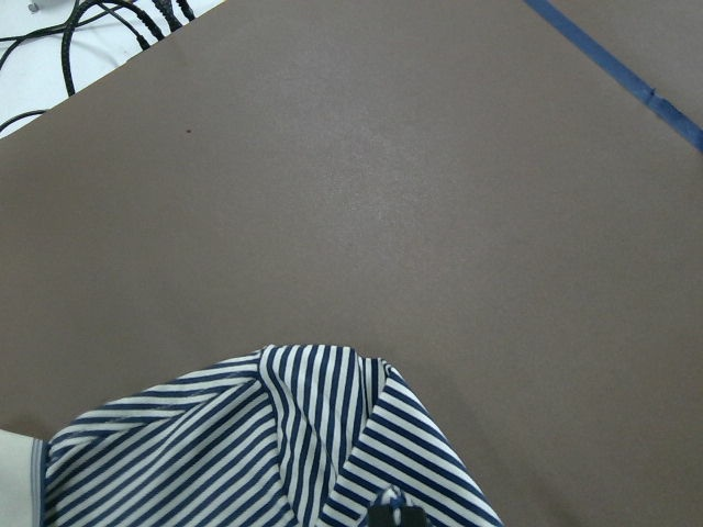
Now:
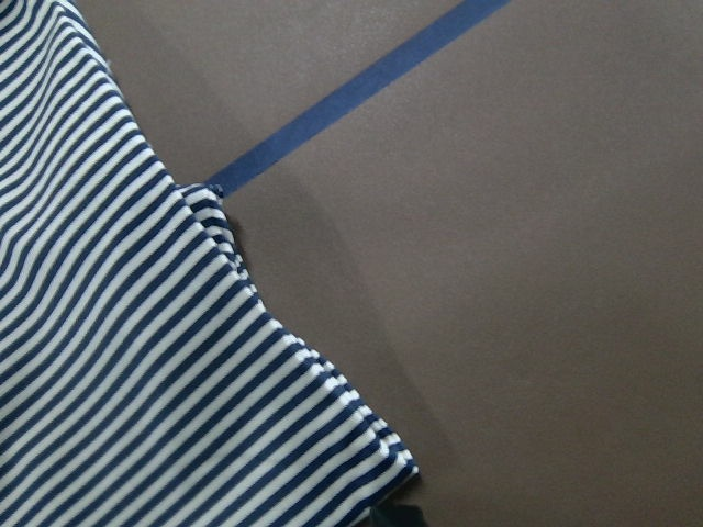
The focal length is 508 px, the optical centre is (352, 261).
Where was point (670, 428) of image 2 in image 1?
out of view
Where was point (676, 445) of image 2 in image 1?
out of view
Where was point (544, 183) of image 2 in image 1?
out of view
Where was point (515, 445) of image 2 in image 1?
out of view
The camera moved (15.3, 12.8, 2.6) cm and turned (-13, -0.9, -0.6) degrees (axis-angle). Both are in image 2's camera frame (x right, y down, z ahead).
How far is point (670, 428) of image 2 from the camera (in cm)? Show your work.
Same point in image 1: out of view, so can't triangulate
Depth by eye ≈ 15.1 cm
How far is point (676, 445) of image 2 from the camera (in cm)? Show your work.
Same point in image 1: out of view, so can't triangulate
Depth by eye ≈ 15.0 cm
